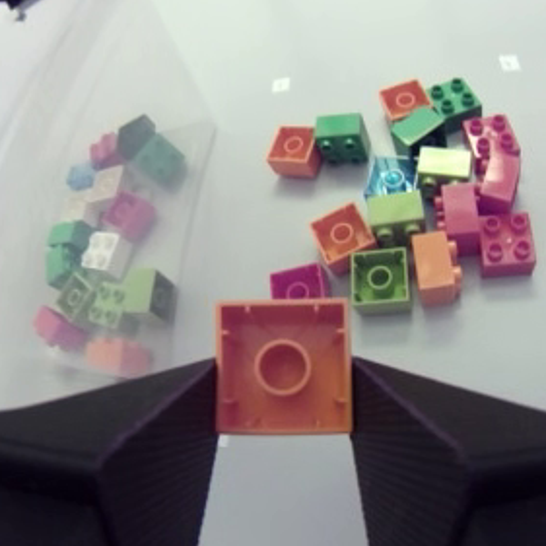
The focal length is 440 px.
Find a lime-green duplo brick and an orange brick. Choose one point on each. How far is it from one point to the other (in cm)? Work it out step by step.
Lime-green duplo brick: at (393, 208), depth ≈ 24.2 cm
Orange brick: at (282, 339), depth ≈ 10.4 cm
Difference across the image ≈ 7.7 cm
Depth difference = 24.2 − 10.4 = 13.8 cm
Total distance = √(difference across the image² + depth difference²) = √(7.7² + 13.8²) = 15.8 cm
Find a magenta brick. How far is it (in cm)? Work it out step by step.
Pixel: (298, 282)
Edge pixels: (270, 287), (326, 278)
Size in pixels = √((326 − 270)² + (287 − 278)²) = 57 px
Physical size ≈ 3.3 cm
Depth = focal length × physical size ÷ size in pixels = 440 × 3.3 ÷ 57 = 25.5 cm
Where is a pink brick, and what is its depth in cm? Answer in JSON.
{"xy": [459, 195], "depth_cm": 23.1}
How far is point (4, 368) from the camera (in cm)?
34.8
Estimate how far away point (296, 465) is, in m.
0.230
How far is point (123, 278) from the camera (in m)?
0.244
